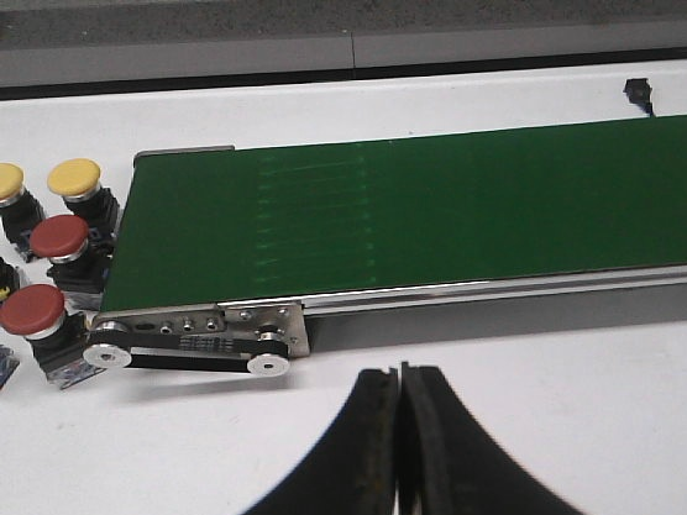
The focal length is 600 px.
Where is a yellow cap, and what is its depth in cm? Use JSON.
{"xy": [75, 175], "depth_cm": 45.7}
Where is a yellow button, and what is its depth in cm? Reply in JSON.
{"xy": [12, 175], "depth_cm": 45.8}
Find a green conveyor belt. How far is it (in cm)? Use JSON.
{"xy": [260, 222], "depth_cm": 43.2}
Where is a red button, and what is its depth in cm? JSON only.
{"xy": [33, 308], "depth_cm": 38.2}
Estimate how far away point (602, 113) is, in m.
0.608
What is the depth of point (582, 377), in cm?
43.1
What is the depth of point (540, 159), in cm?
46.5
